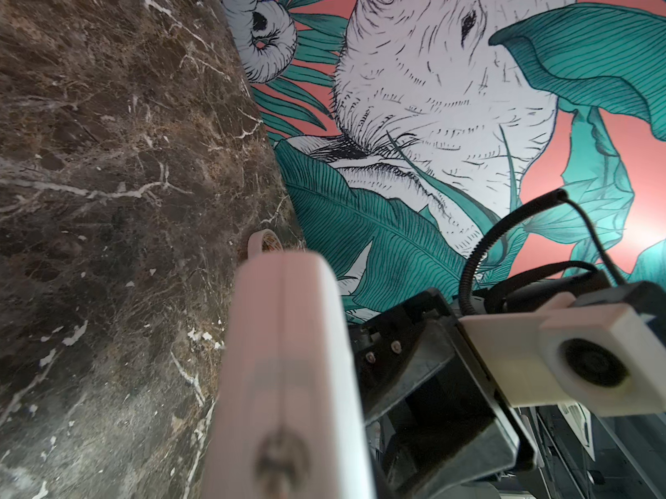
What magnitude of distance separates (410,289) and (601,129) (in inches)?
19.97

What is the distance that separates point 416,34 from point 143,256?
0.68 metres

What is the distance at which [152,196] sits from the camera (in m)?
0.29

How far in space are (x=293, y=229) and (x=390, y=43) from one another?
0.45 m

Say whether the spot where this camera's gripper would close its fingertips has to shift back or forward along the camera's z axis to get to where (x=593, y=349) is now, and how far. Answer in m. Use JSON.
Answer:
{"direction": "forward", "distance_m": 0.036}

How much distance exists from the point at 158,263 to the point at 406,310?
24.8 cm

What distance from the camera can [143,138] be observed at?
292mm

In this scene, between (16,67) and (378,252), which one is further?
(378,252)

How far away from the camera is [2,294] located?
15.6cm

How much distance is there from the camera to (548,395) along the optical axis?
161 mm

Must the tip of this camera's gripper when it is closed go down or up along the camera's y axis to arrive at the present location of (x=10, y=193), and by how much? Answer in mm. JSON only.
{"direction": "up", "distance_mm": 84}

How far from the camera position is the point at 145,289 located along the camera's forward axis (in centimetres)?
25.6

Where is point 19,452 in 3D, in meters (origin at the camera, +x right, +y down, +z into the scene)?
(-0.190, 0.116, 0.151)

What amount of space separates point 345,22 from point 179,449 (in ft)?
2.55

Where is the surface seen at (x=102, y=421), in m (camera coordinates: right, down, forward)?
(-0.177, 0.123, 0.198)

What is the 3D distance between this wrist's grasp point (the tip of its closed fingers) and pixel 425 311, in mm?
122

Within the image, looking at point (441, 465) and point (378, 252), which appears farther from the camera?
point (378, 252)

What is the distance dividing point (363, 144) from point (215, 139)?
15.41 inches

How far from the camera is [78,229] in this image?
0.21 metres

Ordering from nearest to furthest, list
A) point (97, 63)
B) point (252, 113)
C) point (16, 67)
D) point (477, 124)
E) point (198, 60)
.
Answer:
point (16, 67) < point (97, 63) < point (198, 60) < point (252, 113) < point (477, 124)

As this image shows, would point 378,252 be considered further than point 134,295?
Yes

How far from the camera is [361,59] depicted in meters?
0.65

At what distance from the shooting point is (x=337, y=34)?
638mm

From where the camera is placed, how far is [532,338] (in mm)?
155

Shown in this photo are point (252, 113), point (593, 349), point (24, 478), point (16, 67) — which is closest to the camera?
point (593, 349)

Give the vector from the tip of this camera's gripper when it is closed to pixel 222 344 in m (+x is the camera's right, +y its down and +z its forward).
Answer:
(-0.130, 0.065, 0.251)

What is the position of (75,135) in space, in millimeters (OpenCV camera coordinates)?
(-229, -95, 219)
